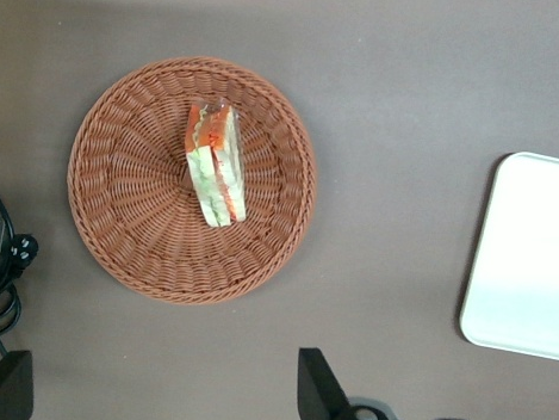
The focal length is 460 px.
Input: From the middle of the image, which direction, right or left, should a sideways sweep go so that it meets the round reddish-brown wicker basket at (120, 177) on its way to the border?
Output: Left.
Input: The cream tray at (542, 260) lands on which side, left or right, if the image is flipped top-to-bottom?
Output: Right.
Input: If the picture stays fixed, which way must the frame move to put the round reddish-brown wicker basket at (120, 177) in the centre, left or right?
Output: Left.
